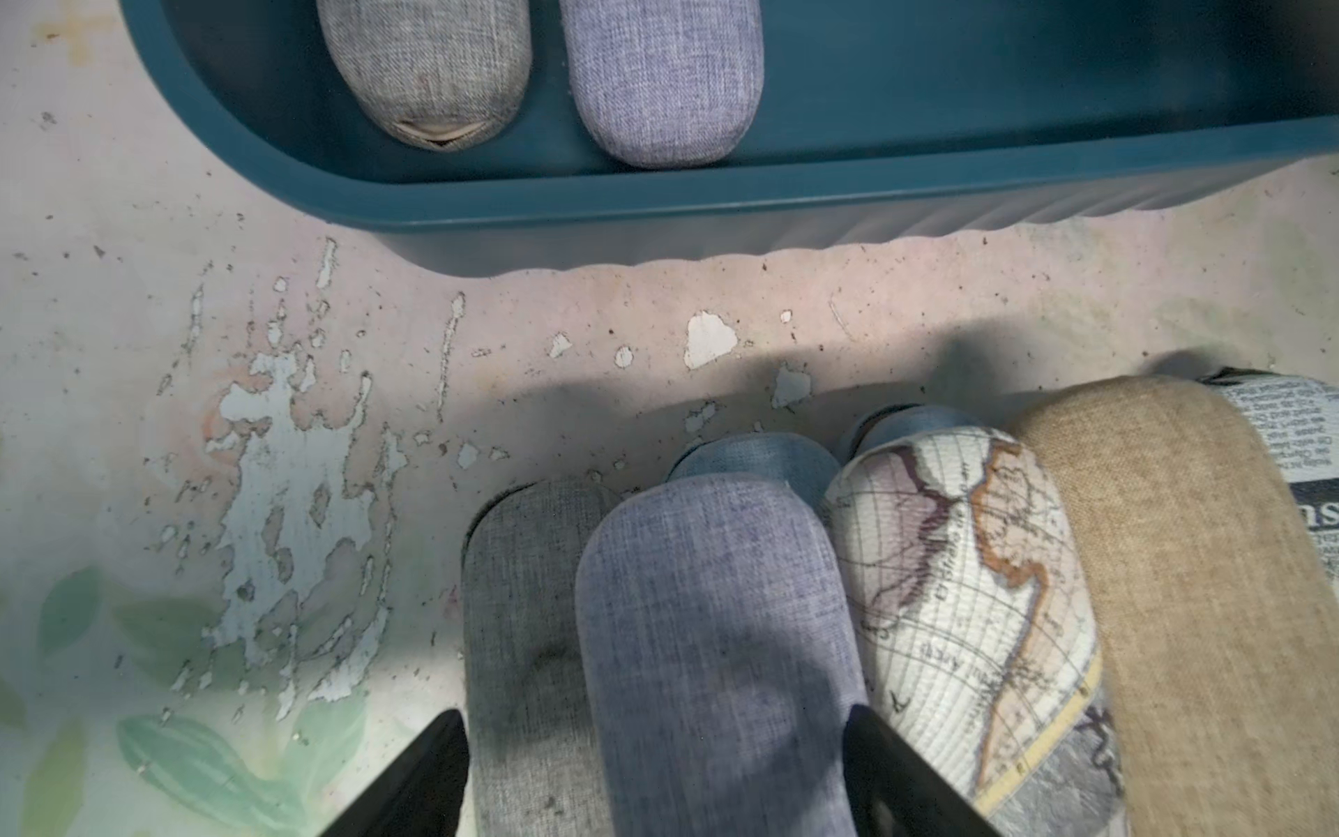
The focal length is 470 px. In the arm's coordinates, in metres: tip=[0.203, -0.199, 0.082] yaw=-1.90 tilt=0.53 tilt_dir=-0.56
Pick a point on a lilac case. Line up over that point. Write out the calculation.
Lilac case: at (716, 616)
Going straight down, the gripper lands at: (656, 710)
Offset right in the image ≈ 0.012 m
Offset up in the image ≈ 0.018 m
Image right, in the arm's axes = (cos(yaw), sin(yaw)) = (cos(-1.90), sin(-1.90)) = (-0.323, -0.946)
Image up, in the arm's axes = (-sin(yaw), cos(yaw)) = (0.946, -0.323)
Move = offset right · image right + offset up · image up = 0.012 · (-0.323, -0.946) + 0.018 · (0.946, -0.323) = (0.013, -0.017) m
New position = tip + move = (0.203, -0.199) + (0.013, -0.017) = (0.216, -0.216) m
Distance to move = √(0.013² + (-0.017)²) = 0.021 m
Lined up before moving (within 0.02 m)? 0.021 ≥ 0.02, so no
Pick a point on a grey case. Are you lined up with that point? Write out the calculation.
Grey case: at (529, 616)
Going straight down, the gripper lands at: (656, 710)
Offset right in the image ≈ -0.031 m
Offset up in the image ≈ 0.006 m
Image right, in the arm's axes = (cos(yaw), sin(yaw)) = (cos(-1.90), sin(-1.90)) = (-0.323, -0.946)
Image up, in the arm's axes = (-sin(yaw), cos(yaw)) = (0.946, -0.323)
Move = offset right · image right + offset up · image up = -0.031 · (-0.323, -0.946) + 0.006 · (0.946, -0.323) = (0.016, 0.027) m
New position = tip + move = (0.203, -0.199) + (0.016, 0.027) = (0.219, -0.172) m
Distance to move = √(0.016² + 0.027²) = 0.031 m
Lined up (within 0.02 m)? 0.031 ≥ 0.02, so no
